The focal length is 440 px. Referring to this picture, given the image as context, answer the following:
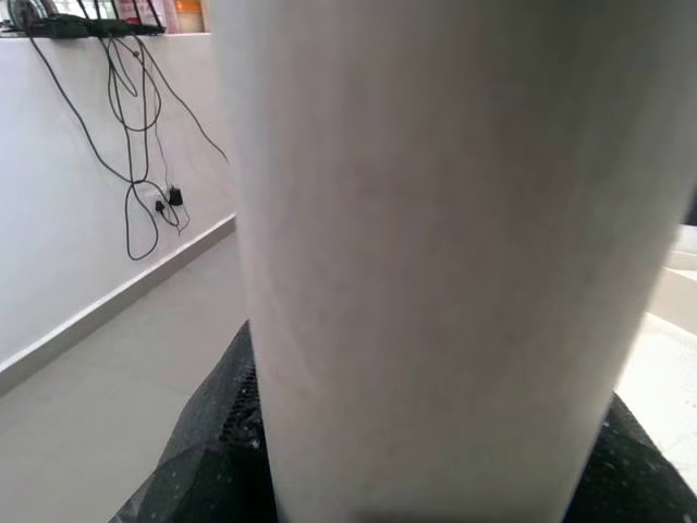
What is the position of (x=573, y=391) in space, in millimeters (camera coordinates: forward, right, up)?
(57, 29, -17)

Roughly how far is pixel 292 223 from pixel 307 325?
0.01 metres

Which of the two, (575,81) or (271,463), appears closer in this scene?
(575,81)

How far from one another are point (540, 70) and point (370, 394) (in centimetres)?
4.1

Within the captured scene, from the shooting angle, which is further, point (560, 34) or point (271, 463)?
point (271, 463)

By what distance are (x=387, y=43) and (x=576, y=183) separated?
0.077 ft

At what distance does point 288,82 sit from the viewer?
45 millimetres

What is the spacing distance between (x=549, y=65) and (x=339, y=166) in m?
0.02

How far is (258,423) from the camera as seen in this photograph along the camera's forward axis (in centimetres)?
6.1

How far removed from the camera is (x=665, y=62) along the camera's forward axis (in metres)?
0.04

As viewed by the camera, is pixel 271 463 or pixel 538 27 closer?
pixel 538 27

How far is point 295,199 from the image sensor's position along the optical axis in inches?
1.94

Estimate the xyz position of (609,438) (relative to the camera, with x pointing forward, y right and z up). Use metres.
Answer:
(0.063, 0.038, -0.026)

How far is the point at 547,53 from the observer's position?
0.129 ft

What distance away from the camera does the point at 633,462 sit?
61 mm

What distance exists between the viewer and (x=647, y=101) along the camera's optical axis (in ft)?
0.14

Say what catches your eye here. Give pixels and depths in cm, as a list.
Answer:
- leg (436, 251): 4.7 cm

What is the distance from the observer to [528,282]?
0.05 meters
